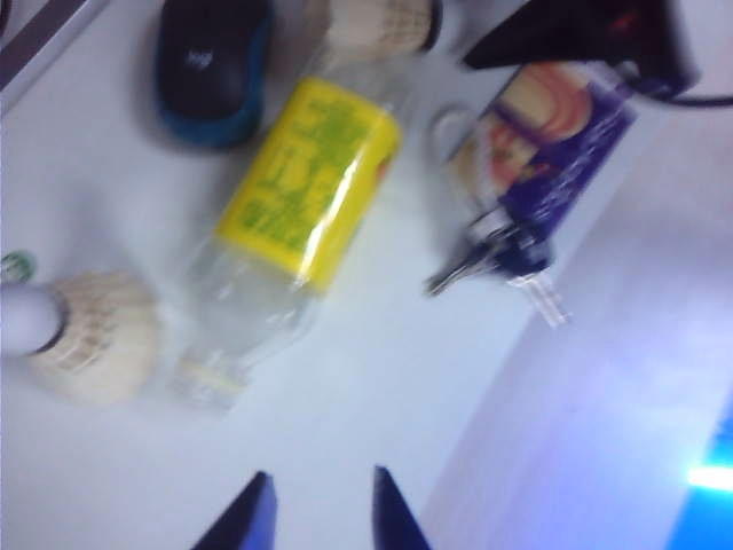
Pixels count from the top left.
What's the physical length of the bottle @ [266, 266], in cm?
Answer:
20.6 centimetres
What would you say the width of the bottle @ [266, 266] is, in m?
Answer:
0.053 metres
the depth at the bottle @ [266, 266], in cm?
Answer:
21.6 centimetres
